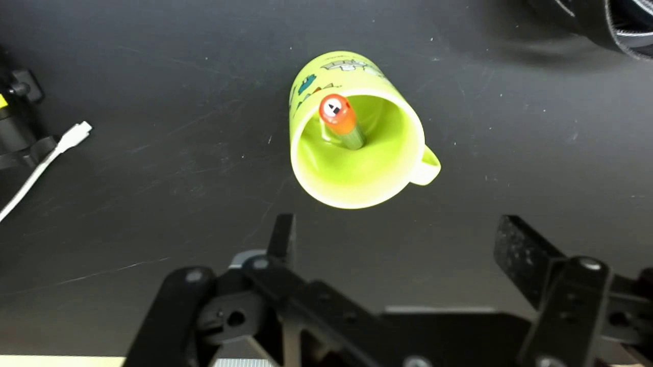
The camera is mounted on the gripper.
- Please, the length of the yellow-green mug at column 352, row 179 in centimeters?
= 12.1
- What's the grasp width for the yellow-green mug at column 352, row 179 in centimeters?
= 7.9
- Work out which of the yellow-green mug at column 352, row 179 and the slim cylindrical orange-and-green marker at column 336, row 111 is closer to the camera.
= slim cylindrical orange-and-green marker
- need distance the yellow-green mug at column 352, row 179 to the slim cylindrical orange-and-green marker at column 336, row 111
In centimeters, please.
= 9.5
